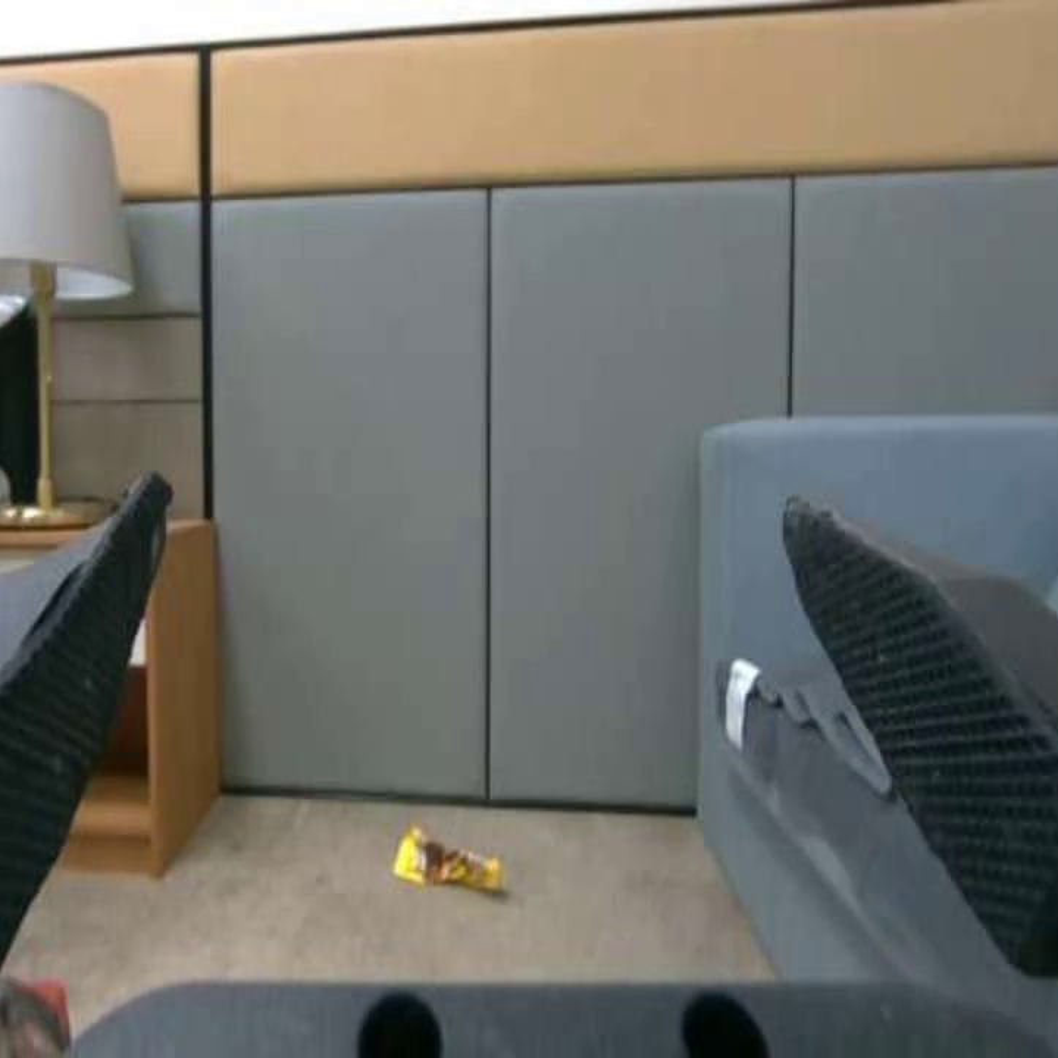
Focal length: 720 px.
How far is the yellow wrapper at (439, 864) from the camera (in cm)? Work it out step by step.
Physical size ≈ 17.6 cm
Edges: (399, 849), (502, 888)
Apparent size = √((502 − 399)² + (888 − 849)²) = 110 px
Depth = focal length × physical size ÷ apparent size = 720 × 17.6 ÷ 110 = 115.2 cm
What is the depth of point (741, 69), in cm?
121.3
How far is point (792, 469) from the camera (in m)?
1.068
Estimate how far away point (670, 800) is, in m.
1.310
